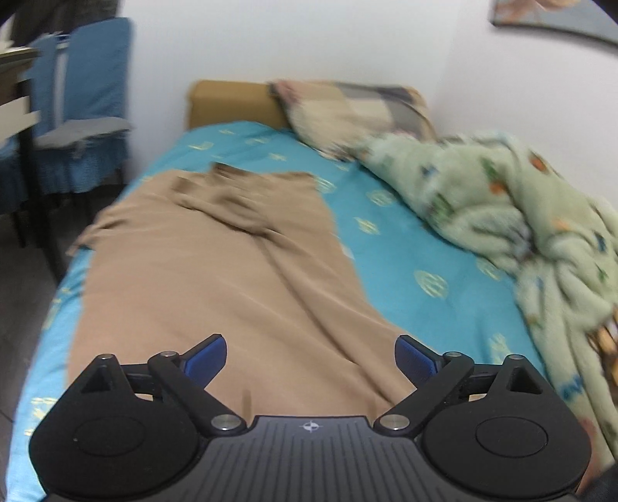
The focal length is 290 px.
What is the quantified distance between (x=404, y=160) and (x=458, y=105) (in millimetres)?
734

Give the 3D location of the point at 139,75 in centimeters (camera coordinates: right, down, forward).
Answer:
(-74.6, -83.7, 86.3)

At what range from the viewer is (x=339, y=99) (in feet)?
3.021

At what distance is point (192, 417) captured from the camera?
6.1 cm

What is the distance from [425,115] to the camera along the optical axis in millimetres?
1038

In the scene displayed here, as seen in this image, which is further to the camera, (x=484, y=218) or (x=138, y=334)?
(x=484, y=218)

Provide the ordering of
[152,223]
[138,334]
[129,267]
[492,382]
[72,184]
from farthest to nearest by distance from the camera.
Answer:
[72,184]
[152,223]
[129,267]
[138,334]
[492,382]

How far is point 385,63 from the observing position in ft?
3.409

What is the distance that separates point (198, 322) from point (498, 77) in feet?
4.150

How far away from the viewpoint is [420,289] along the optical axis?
42.3 centimetres

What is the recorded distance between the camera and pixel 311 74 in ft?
3.388

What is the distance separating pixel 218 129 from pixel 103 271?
2.512ft

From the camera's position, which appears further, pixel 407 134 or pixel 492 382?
pixel 407 134

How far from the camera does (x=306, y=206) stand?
19.44 inches

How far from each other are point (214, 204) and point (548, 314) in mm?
584

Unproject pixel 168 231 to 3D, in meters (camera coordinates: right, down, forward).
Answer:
(-0.206, -0.054, 0.377)

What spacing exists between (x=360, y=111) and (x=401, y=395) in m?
0.990

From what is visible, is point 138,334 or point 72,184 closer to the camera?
point 138,334

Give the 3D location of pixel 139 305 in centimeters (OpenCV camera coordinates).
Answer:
(-18.7, 3.9, 27.1)

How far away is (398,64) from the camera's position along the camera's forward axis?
1.045 metres

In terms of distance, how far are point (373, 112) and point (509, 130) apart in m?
0.528

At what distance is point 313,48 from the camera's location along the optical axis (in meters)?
0.957

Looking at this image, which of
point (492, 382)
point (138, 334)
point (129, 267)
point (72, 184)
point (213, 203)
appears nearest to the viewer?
point (492, 382)
